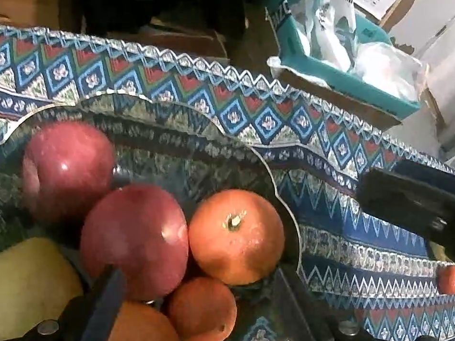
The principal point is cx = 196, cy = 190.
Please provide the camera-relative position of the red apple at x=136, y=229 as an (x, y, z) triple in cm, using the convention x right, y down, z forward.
(-3.4, 2.1, 16.1)
